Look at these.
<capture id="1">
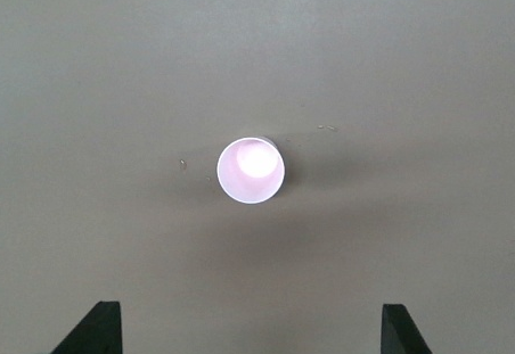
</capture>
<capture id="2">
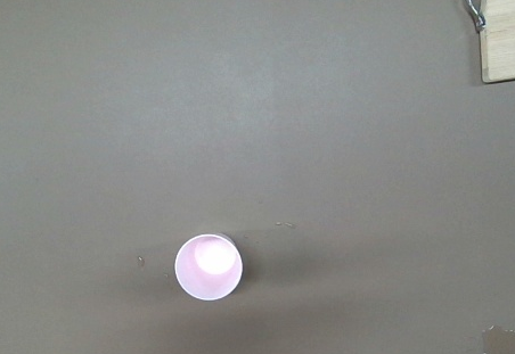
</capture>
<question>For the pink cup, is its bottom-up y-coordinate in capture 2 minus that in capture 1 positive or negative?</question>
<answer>Negative</answer>
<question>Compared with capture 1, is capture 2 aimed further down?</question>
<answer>No</answer>
